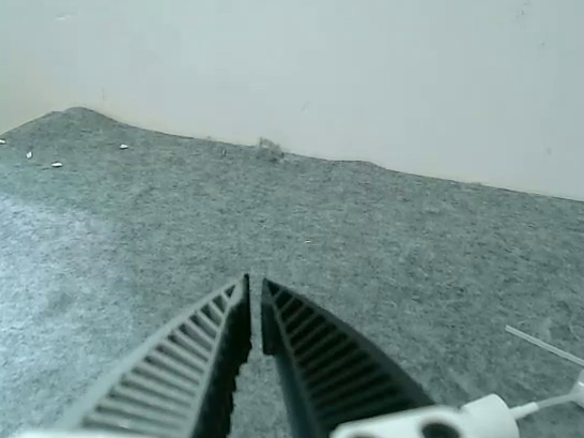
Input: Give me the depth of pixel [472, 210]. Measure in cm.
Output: That's 46.8 centimeters.
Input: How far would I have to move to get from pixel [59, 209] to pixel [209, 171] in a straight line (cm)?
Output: The distance is about 14.6 centimeters.
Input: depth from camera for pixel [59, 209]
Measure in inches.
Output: The depth is 17.6 inches.
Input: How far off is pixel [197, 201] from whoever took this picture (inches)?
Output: The depth is 18.5 inches.
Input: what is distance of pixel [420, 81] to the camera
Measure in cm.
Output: 47.1 centimeters or so.
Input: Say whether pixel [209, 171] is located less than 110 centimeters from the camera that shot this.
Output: Yes
